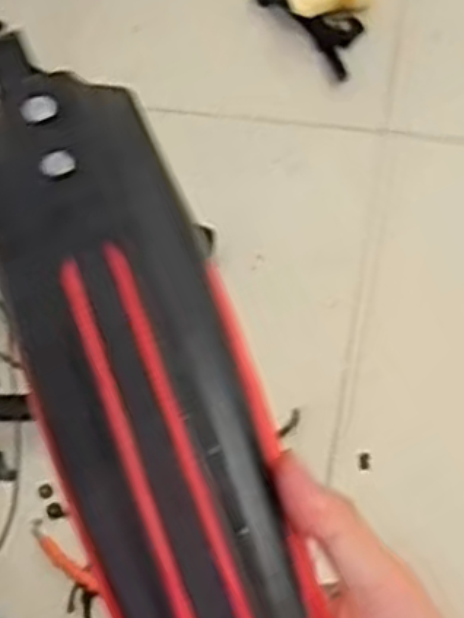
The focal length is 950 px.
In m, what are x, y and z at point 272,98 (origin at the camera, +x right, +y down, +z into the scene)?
(0.065, -0.331, 1.506)

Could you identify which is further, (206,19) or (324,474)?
(206,19)

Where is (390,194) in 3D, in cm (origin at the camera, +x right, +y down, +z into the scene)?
(23.6, -17.0, 140.2)

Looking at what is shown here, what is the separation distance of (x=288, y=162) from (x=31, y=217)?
109.1 centimetres

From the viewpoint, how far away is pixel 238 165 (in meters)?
1.405

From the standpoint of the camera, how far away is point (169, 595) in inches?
12.59

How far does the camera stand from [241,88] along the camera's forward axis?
152.2cm

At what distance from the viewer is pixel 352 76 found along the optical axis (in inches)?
58.28

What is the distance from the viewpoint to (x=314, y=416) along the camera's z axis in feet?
3.961

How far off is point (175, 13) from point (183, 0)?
26 millimetres

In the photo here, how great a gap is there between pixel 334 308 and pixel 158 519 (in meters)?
0.996

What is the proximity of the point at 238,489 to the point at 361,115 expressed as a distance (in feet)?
4.017

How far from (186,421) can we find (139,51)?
1385 millimetres

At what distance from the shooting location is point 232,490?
0.325 meters

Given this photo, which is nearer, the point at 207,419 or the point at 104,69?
the point at 207,419

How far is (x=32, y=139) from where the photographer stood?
1.173 feet

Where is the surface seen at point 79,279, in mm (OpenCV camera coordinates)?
(-52, -10, 340)

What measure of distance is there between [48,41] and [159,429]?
1.449 meters

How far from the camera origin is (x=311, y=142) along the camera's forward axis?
1.443 metres

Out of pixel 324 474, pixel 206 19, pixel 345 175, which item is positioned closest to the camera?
pixel 324 474

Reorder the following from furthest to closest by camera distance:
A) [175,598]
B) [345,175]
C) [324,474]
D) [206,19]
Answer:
[206,19] → [345,175] → [324,474] → [175,598]

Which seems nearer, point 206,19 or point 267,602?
point 267,602

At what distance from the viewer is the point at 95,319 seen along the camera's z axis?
336 mm
